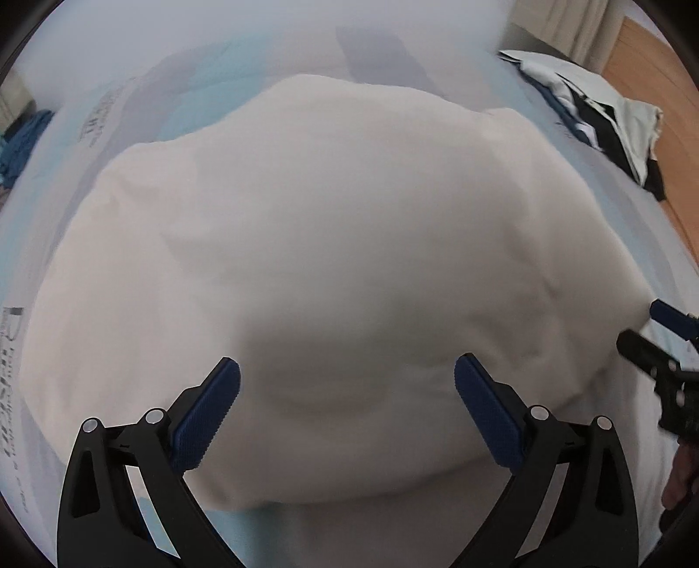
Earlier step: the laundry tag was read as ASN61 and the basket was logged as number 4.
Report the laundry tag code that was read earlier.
ASN61
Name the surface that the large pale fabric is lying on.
It is lying on a bed with striped bedding.
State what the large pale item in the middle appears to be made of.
It appears to be made of soft fabric.
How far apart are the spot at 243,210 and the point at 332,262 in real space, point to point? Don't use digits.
Seven centimetres
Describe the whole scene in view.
A large, pale, rumpled piece of fabric lies across a bed with striped, pastel-coloured bedding. The black gripper's jaws with dark blue pads reach in from the bottom, and part of another gripper and a hand show at the right edge. Some folded black, white and grey cloth rests near the upper right corner.
